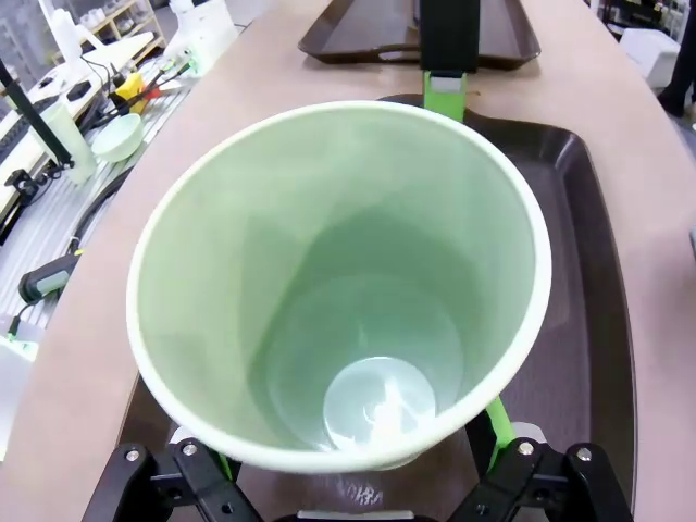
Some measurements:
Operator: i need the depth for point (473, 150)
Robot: Roughly 94 mm
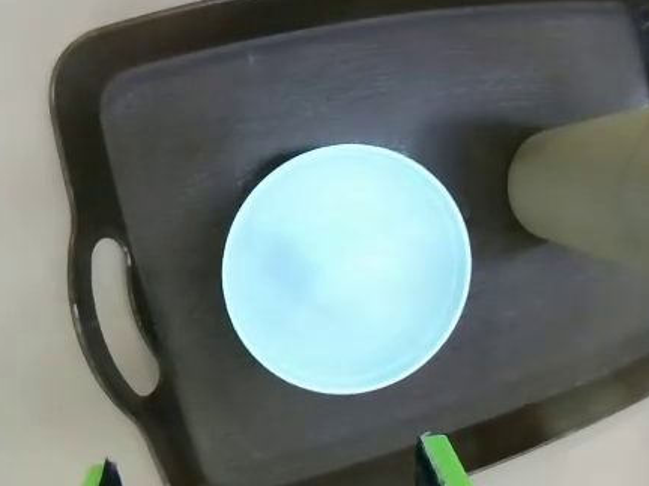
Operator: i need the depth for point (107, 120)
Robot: Roughly 264 mm
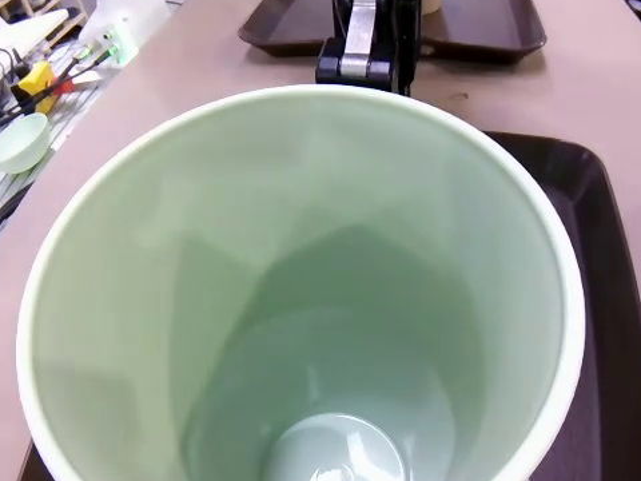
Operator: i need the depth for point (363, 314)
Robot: Roughly 139 mm
